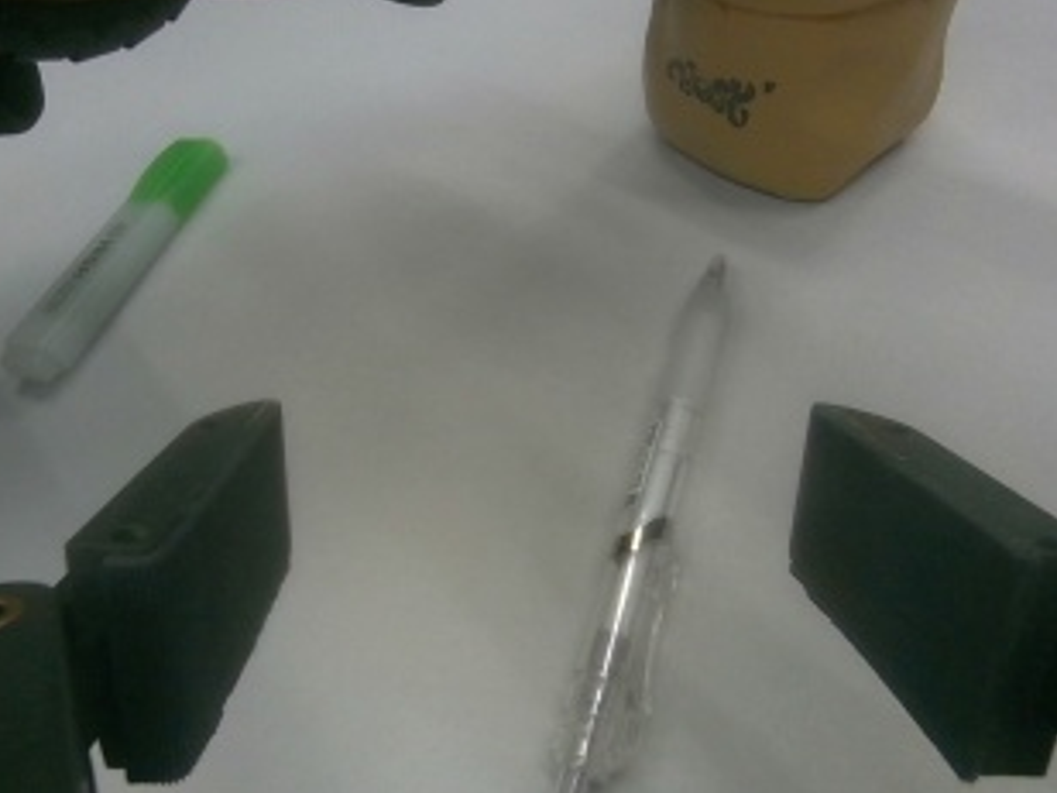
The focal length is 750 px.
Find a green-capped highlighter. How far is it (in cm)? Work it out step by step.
Pixel: (104, 269)
Opposite edges: (90, 240), (138, 279)
Size in pixels = sqrt((138 - 90)^2 + (279 - 240)^2) = 62 px
Physical size: about 2.3 cm
Distance = focal length * physical size / size in pixels = 750 * 2.3 / 62 = 27.8 cm
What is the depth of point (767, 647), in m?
0.152
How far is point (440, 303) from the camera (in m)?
0.233
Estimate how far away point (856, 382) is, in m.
0.183
